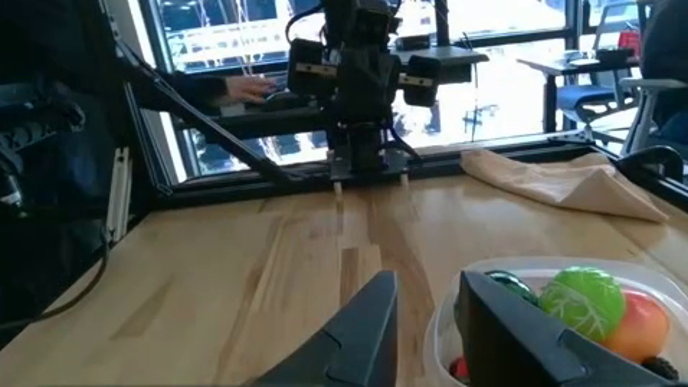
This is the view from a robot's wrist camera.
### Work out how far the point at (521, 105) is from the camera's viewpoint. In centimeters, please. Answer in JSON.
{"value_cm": 318.9}

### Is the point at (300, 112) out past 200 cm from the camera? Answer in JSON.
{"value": false}

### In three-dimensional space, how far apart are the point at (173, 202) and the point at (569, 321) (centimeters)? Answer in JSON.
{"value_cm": 70.7}

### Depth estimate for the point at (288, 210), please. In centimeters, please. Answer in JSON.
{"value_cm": 74.7}

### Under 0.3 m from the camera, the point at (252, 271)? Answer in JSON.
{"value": false}

